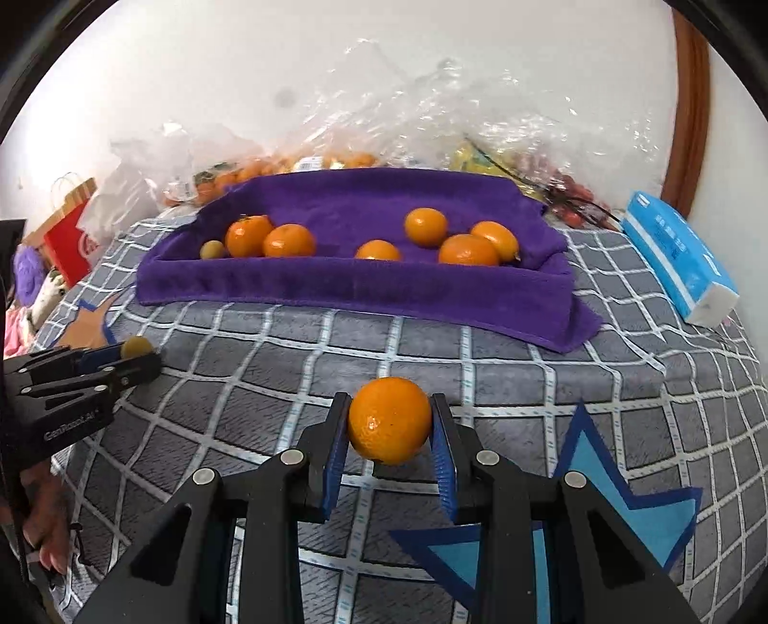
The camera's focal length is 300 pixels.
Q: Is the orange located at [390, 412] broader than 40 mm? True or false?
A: false
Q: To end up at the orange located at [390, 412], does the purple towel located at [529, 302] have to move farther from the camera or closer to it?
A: closer
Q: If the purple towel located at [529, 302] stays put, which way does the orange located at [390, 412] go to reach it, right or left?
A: right
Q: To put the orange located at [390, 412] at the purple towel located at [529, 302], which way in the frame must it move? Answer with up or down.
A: up
